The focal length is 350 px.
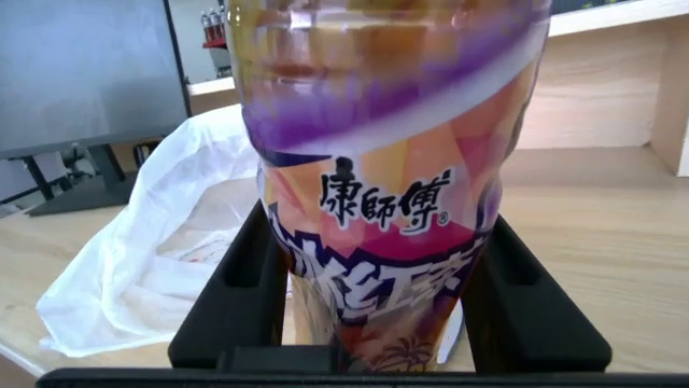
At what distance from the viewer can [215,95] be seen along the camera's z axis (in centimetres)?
64.9

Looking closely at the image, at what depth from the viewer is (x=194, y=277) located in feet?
1.195

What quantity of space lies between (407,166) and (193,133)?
47.9cm

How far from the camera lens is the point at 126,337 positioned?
26.8cm

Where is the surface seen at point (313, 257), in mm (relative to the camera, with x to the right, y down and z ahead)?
(-6, 14, 81)

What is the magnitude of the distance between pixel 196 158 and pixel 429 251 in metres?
0.480

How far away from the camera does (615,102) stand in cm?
44.8

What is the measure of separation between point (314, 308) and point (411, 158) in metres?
0.052

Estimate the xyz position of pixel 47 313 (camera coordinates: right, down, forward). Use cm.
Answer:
(-24.9, 10.0, 30.0)

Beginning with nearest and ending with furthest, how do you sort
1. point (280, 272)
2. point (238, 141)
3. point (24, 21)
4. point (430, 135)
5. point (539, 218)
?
point (430, 135)
point (280, 272)
point (539, 218)
point (238, 141)
point (24, 21)

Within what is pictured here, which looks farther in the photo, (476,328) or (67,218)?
(67,218)

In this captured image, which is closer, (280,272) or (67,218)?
(280,272)

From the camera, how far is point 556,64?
0.454m

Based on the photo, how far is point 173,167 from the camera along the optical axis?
468 mm

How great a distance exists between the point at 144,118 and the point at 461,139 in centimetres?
73.0

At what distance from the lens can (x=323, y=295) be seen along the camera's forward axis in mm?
88

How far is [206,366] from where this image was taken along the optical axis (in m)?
0.066
